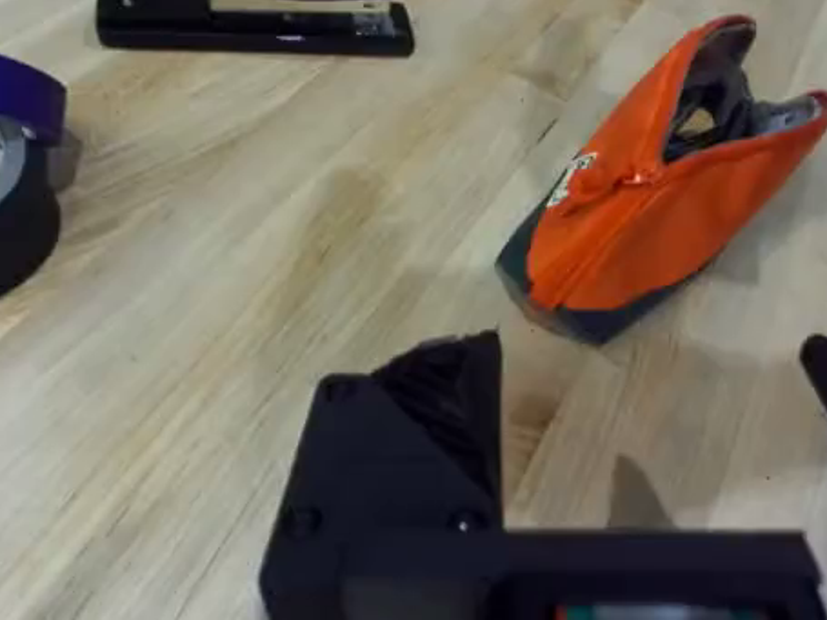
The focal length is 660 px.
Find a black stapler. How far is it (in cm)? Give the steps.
Location: (313, 10)
Edge pixels: (97, 10), (406, 10)
Size in the image = 406 - 97 = 309 px
True size ≈ 18.0 cm
Depth = focal length × true size / size in the image = 660 × 18.0 / 309 = 38.4 cm
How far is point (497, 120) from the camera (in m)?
0.430
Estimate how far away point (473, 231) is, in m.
0.380
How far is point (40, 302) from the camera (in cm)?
29.9
